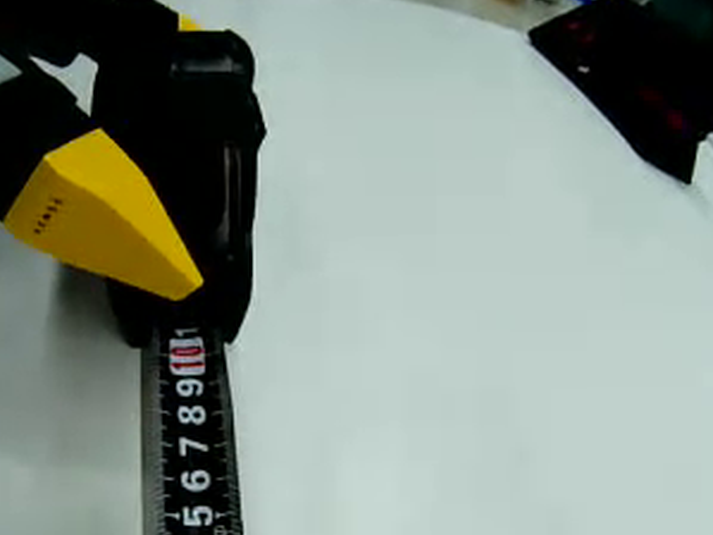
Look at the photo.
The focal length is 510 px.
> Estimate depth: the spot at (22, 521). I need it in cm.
10.3 centimetres
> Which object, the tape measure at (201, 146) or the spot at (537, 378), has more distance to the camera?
the spot at (537, 378)
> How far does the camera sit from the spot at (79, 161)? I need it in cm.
10.7 centimetres
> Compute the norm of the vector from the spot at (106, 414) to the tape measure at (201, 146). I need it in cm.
8.3 centimetres
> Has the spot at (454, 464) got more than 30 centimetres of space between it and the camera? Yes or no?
no
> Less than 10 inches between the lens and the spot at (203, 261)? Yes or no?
yes
